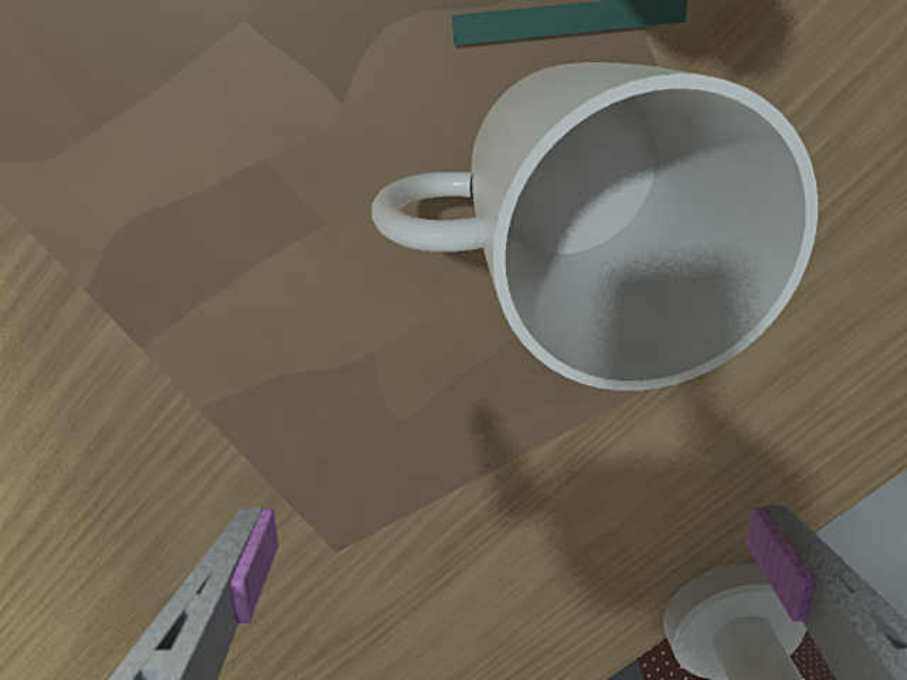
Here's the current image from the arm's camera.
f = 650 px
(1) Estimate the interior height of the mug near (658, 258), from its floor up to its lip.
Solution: 11.5 cm
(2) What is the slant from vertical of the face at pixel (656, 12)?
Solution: 90 deg
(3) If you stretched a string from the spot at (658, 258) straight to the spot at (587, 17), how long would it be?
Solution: 10.4 cm
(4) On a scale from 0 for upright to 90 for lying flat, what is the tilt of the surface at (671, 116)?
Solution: 4 deg
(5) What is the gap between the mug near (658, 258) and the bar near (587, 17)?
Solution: 1.2 cm
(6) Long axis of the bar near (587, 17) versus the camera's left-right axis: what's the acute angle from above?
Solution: 5 deg
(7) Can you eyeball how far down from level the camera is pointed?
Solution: 63 deg
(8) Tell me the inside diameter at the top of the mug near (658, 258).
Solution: 9.0 cm
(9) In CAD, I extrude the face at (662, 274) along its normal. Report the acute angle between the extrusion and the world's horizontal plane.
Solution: 2 deg
